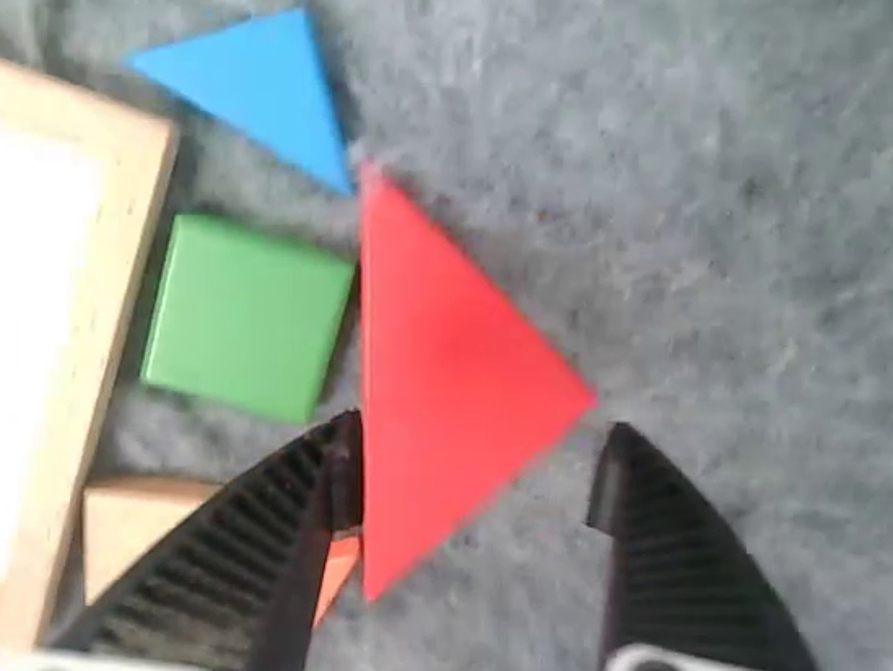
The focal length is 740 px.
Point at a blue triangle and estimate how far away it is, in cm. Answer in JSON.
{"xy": [256, 82], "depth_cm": 13.2}
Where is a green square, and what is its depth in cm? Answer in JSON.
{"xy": [246, 316], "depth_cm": 14.4}
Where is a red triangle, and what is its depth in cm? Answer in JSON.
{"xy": [449, 360], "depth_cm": 14.9}
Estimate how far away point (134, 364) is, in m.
0.15
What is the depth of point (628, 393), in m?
0.16
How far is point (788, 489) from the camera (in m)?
0.16
